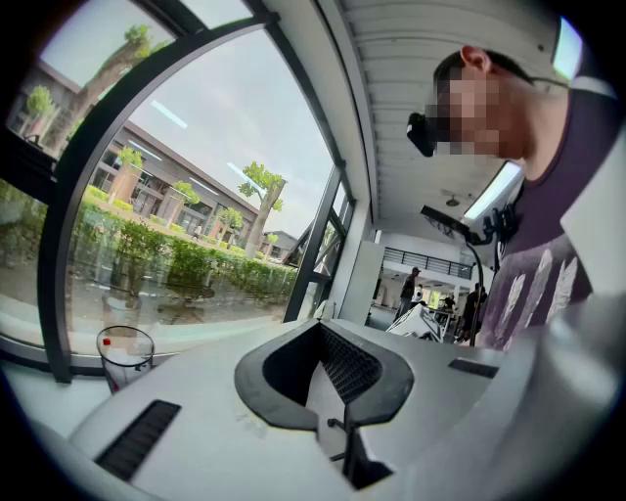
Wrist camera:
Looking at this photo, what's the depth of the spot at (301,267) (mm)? 1323
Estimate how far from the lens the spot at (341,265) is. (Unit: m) 2.153
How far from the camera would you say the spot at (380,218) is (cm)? 321.4
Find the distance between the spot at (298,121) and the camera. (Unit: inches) 36.6
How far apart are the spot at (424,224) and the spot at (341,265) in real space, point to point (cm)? 212.2
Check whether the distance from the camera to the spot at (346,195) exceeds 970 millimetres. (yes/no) Yes.
